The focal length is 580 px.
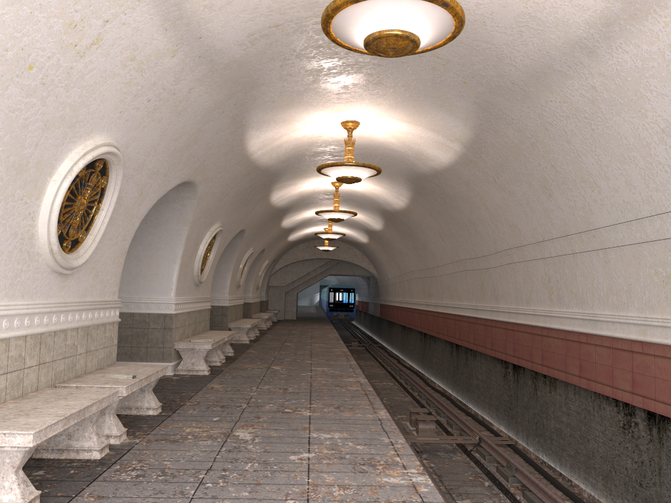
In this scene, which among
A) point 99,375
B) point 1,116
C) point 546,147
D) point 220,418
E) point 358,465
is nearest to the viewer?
point 1,116

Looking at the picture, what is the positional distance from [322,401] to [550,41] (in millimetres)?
4812

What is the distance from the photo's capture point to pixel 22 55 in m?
3.47

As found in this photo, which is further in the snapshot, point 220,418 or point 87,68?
point 220,418

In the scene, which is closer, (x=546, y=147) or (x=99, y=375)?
(x=99, y=375)

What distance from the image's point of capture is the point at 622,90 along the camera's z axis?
494 centimetres

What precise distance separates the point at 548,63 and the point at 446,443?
6.80m

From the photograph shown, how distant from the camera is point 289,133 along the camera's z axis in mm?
8999

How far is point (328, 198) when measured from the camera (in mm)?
16136

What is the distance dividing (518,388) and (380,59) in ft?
19.7

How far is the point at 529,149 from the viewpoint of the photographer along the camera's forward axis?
7.04 meters

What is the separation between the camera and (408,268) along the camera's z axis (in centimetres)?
1925

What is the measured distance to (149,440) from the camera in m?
5.21

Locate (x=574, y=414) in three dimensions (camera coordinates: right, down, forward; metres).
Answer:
(3.13, 2.13, 7.61)

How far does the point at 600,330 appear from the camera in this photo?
675 cm

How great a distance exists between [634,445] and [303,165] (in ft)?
24.7

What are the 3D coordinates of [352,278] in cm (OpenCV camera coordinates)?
(131, 205, 4374)

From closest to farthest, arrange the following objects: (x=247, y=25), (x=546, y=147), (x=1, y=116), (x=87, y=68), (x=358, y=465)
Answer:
(x=1, y=116) < (x=87, y=68) < (x=358, y=465) < (x=247, y=25) < (x=546, y=147)

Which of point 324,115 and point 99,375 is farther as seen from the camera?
point 324,115

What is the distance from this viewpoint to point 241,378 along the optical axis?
357 inches

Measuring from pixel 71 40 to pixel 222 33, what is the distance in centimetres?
162

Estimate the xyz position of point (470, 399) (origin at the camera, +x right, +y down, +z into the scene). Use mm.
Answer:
(2909, 3207, 12555)

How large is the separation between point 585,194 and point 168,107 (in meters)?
4.57
